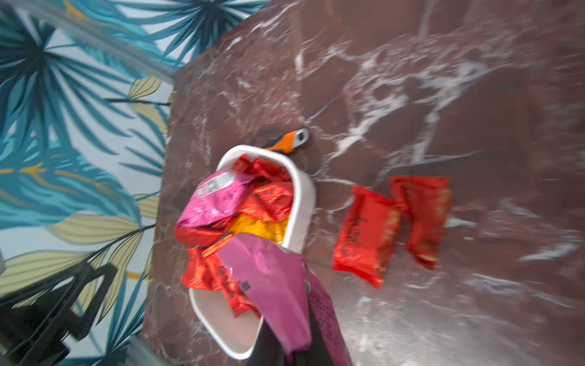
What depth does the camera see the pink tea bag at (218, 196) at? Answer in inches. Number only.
11.2
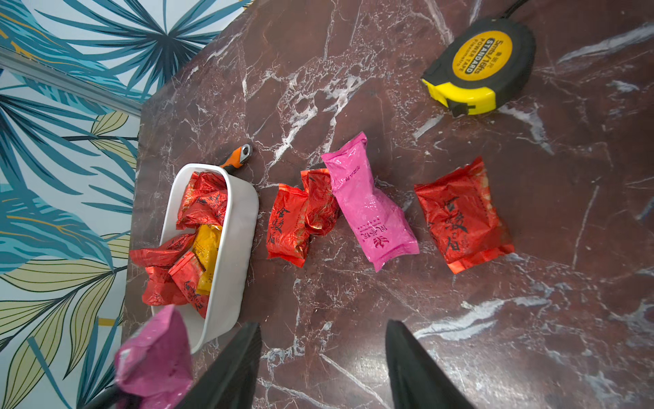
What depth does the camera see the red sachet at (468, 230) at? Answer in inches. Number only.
7.3
